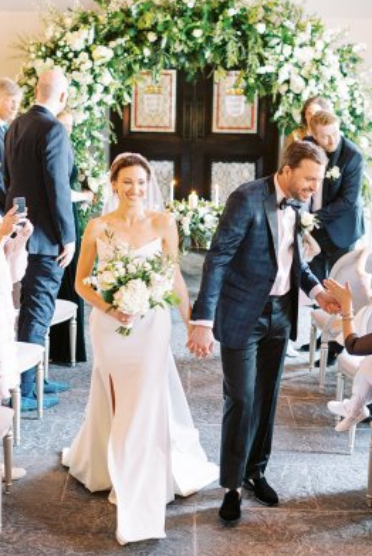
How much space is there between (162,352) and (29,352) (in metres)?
1.33

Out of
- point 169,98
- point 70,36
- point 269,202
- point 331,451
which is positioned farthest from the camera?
point 169,98

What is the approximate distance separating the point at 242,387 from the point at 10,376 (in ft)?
4.41

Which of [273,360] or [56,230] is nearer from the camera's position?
[273,360]

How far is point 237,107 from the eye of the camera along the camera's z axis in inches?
474

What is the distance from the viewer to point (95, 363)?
526 centimetres

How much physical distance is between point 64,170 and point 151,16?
4.20 m

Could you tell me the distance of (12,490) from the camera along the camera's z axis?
17.8ft

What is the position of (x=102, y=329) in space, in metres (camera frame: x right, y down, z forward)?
(-0.44, 0.27, 5.11)

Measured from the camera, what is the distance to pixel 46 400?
6845mm

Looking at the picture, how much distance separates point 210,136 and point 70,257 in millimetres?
5717

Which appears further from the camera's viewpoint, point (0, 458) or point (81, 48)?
point (81, 48)

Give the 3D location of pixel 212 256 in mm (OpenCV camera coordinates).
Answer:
(131, -110, 4874)

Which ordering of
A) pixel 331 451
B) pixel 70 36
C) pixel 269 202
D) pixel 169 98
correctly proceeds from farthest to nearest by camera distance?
pixel 169 98
pixel 70 36
pixel 331 451
pixel 269 202

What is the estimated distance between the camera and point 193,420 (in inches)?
262

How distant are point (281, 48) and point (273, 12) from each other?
1.78ft

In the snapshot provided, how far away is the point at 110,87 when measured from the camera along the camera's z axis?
1022 cm

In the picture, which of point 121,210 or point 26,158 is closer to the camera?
point 121,210

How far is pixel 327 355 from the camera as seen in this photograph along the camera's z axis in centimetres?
753

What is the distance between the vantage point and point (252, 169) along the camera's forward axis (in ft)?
39.8

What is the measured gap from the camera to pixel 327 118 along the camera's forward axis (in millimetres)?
7469

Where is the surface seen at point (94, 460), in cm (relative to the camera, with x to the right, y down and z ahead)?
(-51, 102, 543)

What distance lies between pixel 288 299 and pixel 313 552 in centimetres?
129
